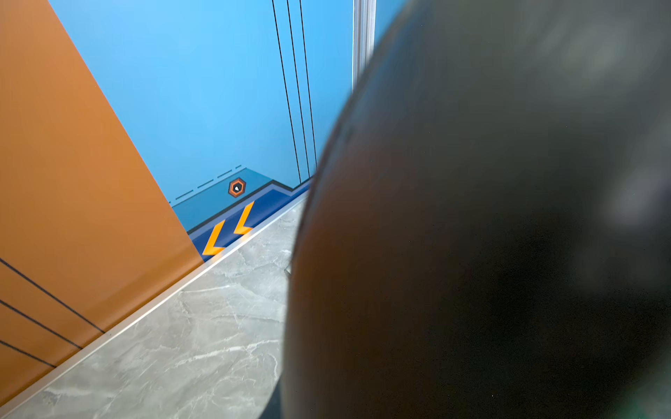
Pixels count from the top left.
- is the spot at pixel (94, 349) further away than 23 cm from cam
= Yes.
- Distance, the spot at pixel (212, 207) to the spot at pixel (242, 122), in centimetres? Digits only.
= 18.7
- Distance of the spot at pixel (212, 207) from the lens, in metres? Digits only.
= 0.526
